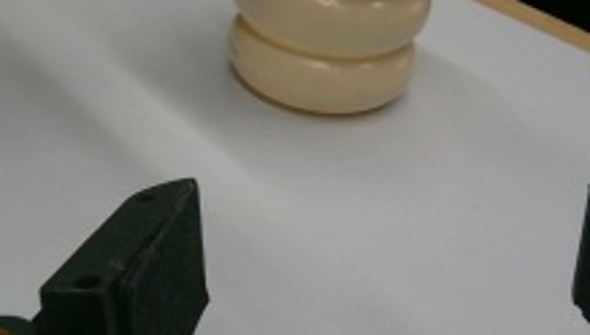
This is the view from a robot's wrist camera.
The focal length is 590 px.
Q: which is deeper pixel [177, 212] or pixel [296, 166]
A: pixel [296, 166]
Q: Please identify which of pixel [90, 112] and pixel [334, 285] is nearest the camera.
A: pixel [334, 285]
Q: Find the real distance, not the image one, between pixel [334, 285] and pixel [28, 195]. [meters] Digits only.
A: 0.125
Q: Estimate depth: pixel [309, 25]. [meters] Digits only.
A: 0.273
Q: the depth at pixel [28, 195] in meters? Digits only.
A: 0.239
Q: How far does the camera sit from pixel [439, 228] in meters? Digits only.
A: 0.247
